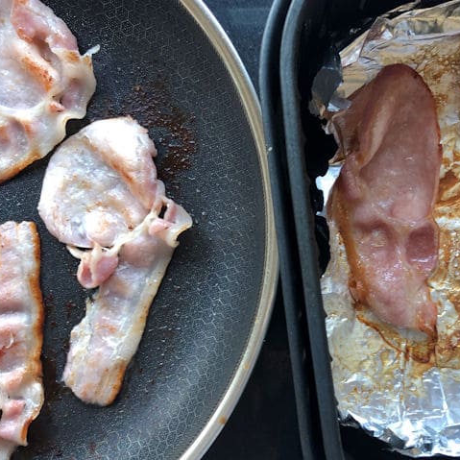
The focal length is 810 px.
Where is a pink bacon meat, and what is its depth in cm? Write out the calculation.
Pixel: (113, 241)
Endpoints: (108, 402), (110, 120)
Size in the image = √((110 − 108)² + (402 − 120)²) = 282 px
True size ≈ 13.0 cm
Depth = focal length × true size ÷ size in the image = 810 × 13.0 ÷ 282 = 37.3 cm
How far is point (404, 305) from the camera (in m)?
0.337
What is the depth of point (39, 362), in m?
0.371
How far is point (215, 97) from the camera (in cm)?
37.0
